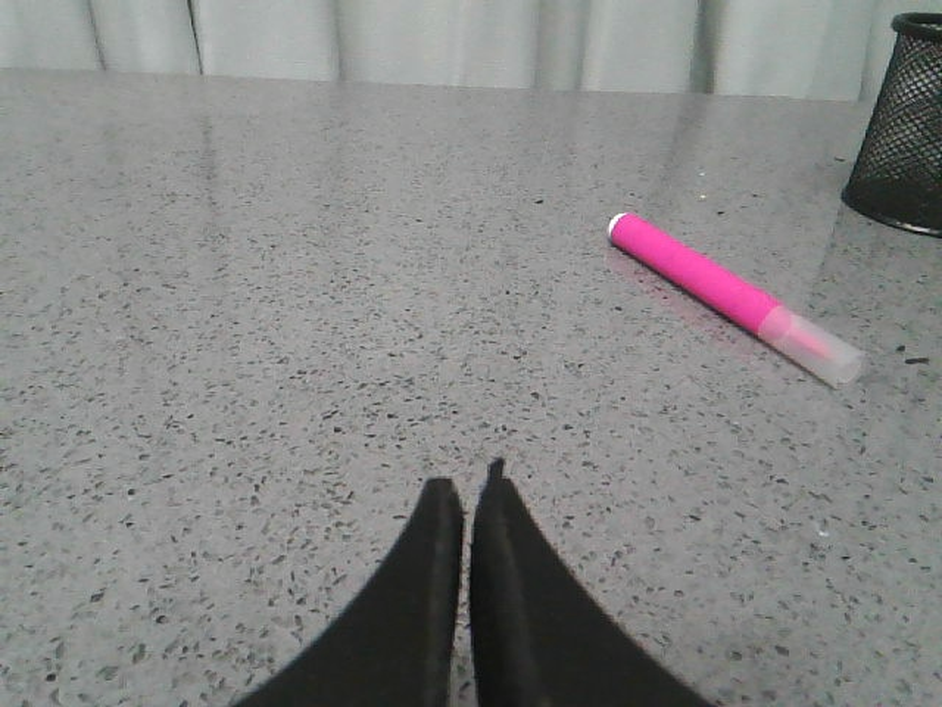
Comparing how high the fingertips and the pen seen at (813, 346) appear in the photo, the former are lower.
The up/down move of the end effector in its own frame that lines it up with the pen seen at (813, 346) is 0.028 m down.
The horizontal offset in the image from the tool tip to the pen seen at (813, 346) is 0.125 m to the right.
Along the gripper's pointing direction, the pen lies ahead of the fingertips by 0.144 m.
